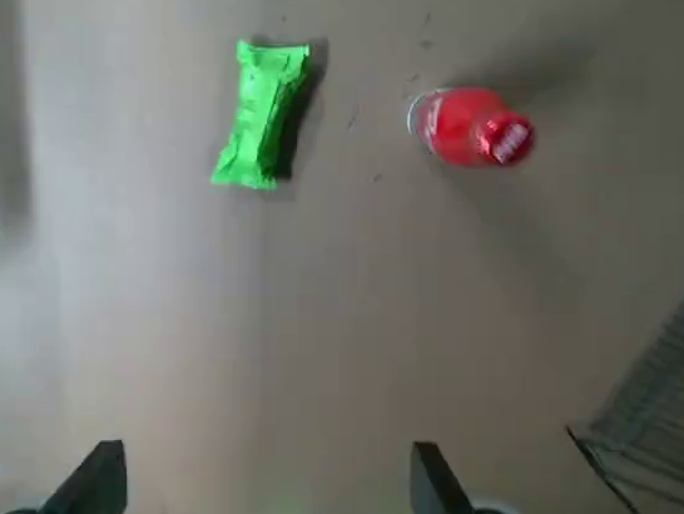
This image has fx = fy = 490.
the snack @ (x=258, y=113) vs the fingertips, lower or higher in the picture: higher
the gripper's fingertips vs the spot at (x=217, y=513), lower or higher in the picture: higher
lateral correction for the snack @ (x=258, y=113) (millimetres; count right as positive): -25
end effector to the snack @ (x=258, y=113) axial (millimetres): 255
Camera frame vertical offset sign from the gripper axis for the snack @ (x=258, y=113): up
